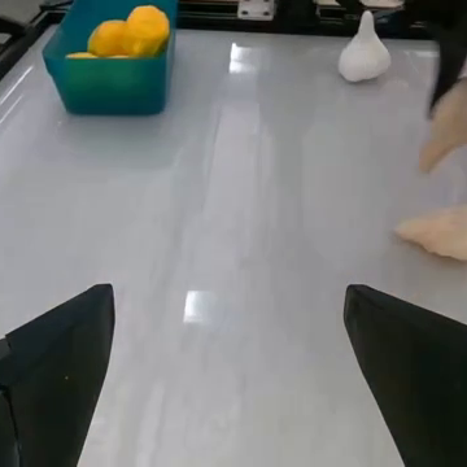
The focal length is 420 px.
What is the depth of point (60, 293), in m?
0.307
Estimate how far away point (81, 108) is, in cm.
45.2
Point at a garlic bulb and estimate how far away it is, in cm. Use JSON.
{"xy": [466, 109], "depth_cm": 27.1}
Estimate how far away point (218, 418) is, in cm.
24.6
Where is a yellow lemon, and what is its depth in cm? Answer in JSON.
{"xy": [148, 23], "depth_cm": 43.0}
